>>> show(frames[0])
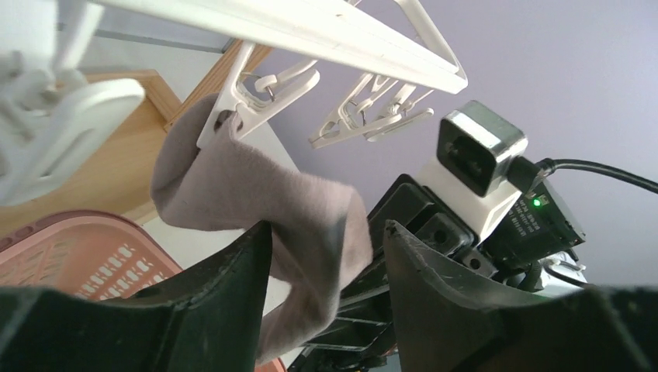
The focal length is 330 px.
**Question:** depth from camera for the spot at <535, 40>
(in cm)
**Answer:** 64.6

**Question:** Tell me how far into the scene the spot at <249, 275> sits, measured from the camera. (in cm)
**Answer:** 10.7

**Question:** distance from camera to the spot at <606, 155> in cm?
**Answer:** 65.6

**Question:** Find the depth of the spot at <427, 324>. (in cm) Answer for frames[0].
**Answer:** 8.3

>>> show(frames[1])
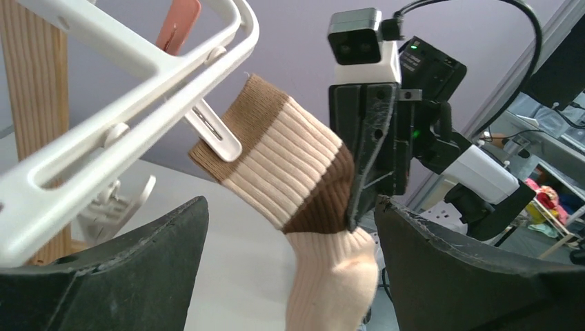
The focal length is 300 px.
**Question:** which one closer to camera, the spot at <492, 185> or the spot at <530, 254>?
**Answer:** spot at <492, 185>

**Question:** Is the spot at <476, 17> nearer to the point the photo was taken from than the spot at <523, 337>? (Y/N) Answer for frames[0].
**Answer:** N

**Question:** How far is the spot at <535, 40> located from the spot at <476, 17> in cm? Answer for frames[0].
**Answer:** 12.3

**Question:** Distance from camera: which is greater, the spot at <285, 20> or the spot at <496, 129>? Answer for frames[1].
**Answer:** spot at <496, 129>

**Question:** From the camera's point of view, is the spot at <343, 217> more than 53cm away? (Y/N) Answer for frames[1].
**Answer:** N

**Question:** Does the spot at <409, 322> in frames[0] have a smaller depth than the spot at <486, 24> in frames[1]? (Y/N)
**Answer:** Y

